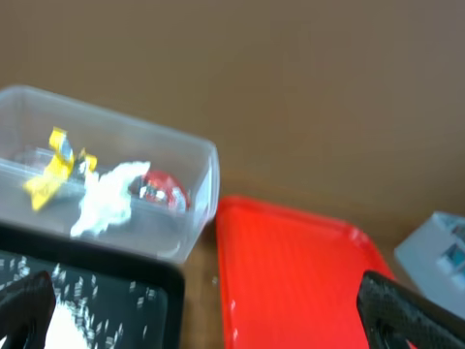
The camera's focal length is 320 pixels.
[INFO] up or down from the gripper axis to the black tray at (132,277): Down
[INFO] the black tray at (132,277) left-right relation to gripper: Left
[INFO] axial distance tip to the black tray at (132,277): 201 millimeters
